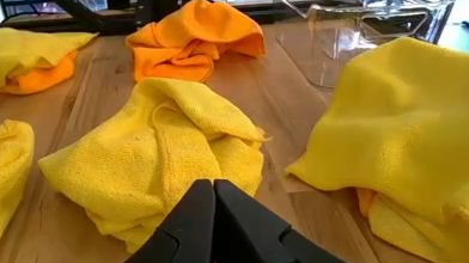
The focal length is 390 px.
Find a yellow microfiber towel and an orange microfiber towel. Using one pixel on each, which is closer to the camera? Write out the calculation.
Yellow microfiber towel: at (178, 136), depth ~ 31.4 cm
Orange microfiber towel: at (178, 44), depth ~ 55.9 cm
Comparison: 31.4 < 55.9
Closer: yellow microfiber towel
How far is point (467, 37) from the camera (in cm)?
283.1
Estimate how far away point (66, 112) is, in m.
0.485
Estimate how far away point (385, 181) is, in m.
0.283
